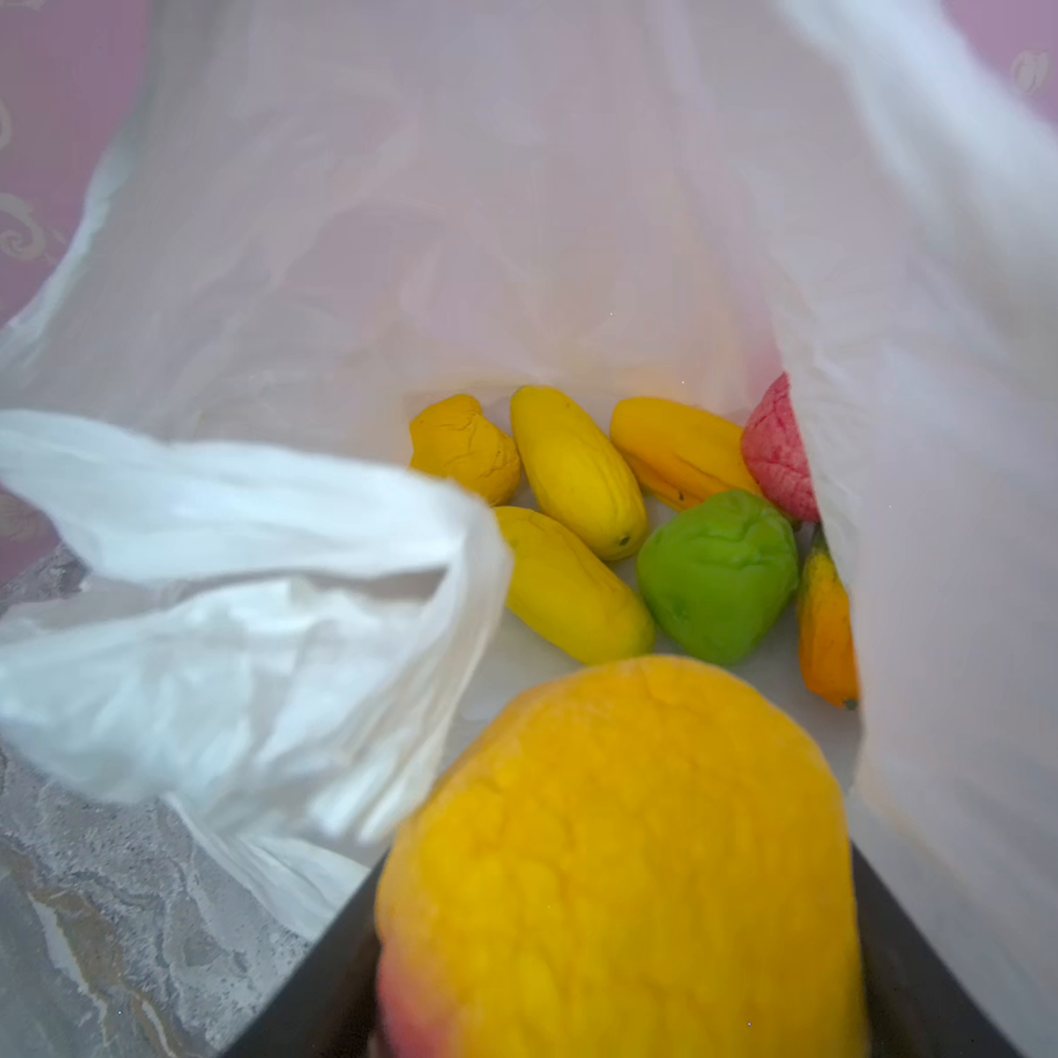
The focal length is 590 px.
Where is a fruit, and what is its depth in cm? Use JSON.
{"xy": [577, 468], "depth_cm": 33.0}
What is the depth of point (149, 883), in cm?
25.8
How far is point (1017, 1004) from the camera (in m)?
0.137
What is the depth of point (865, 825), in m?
0.172
